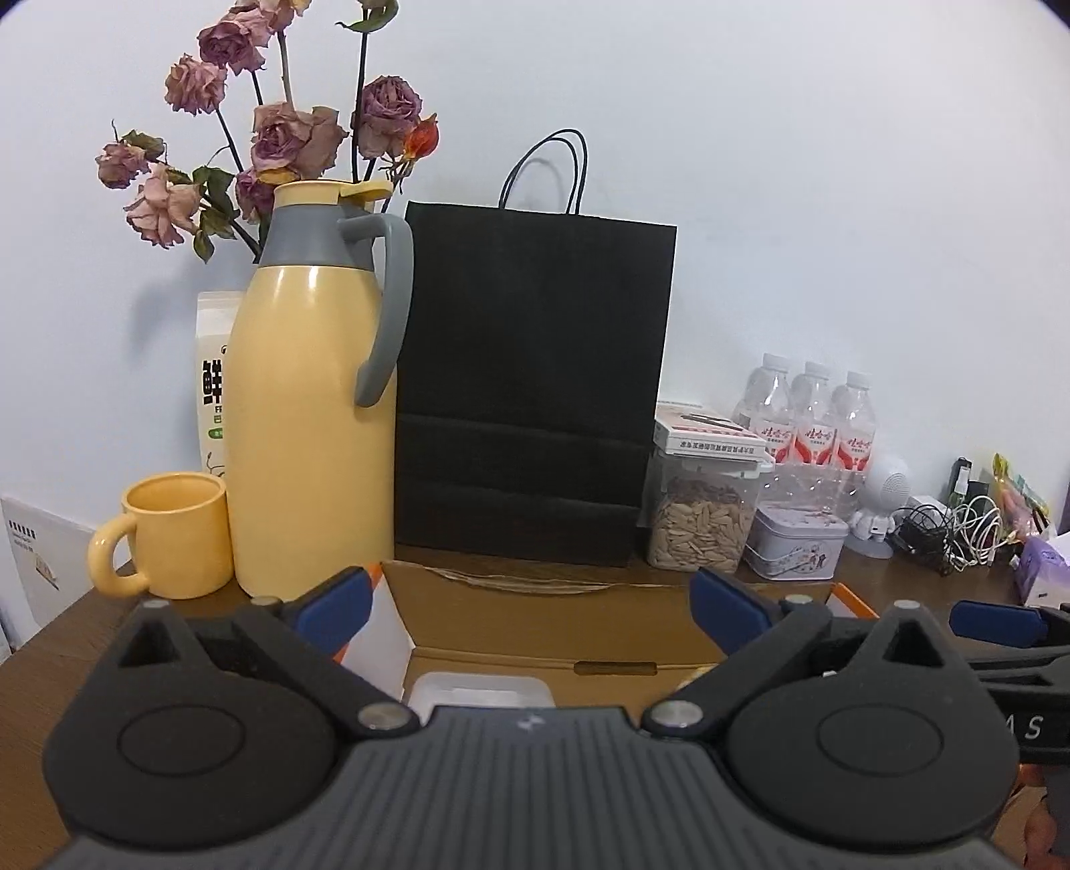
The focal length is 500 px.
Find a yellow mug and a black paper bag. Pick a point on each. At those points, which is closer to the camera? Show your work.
Yellow mug: pixel (172, 518), depth: about 29.6 cm
Black paper bag: pixel (529, 367), depth: about 44.7 cm
Depths: 29.6 < 44.7
Answer: yellow mug
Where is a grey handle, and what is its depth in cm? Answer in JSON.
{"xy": [373, 375], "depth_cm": 30.3}
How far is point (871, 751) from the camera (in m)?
0.043
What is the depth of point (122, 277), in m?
0.515
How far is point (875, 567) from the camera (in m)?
0.509
